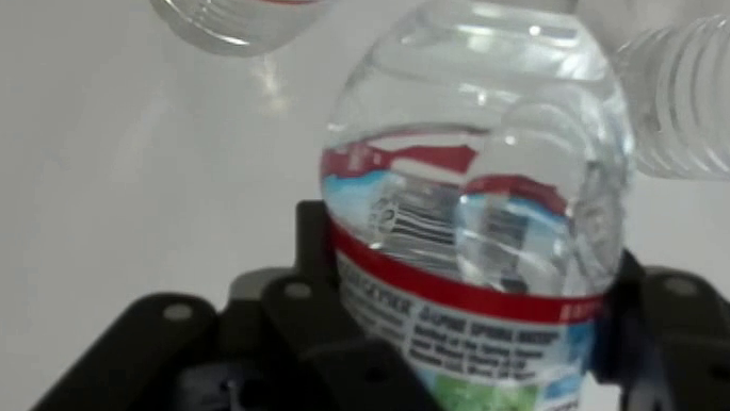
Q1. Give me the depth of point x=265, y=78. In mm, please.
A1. 282

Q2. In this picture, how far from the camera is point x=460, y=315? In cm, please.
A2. 13.0

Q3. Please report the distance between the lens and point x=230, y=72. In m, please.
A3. 0.277

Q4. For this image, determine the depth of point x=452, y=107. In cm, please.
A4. 14.3

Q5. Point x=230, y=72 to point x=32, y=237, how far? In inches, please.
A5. 3.5

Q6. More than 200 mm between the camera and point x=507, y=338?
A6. no

